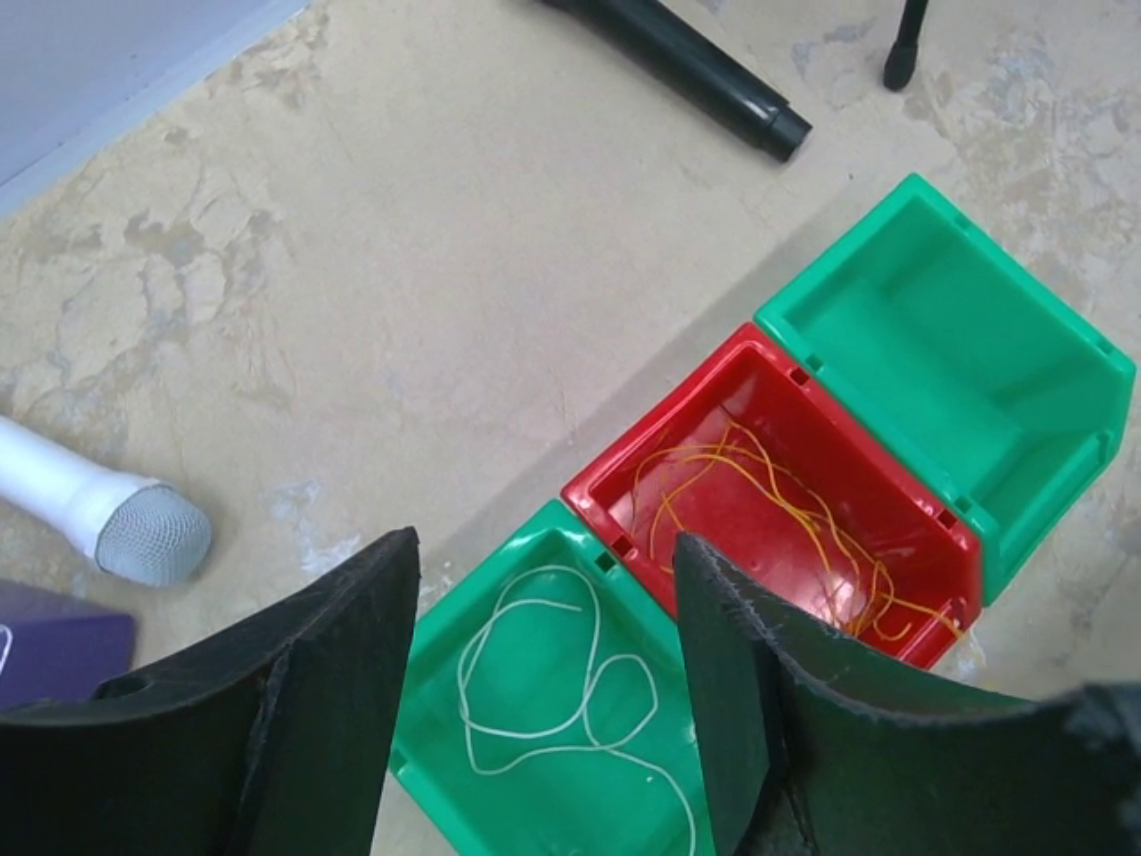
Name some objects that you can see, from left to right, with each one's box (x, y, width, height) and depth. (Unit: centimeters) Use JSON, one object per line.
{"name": "white microphone", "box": [0, 416, 212, 171], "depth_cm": 31.2}
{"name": "purple box", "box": [0, 581, 135, 129], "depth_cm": 29.4}
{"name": "green plastic bin", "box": [390, 501, 325, 355], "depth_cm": 35.4}
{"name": "black cylindrical tube", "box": [544, 0, 267, 160], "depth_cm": 41.6}
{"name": "red plastic bin", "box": [562, 325, 420, 344], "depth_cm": 37.5}
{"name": "green plastic bin", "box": [754, 175, 382, 430], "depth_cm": 39.1}

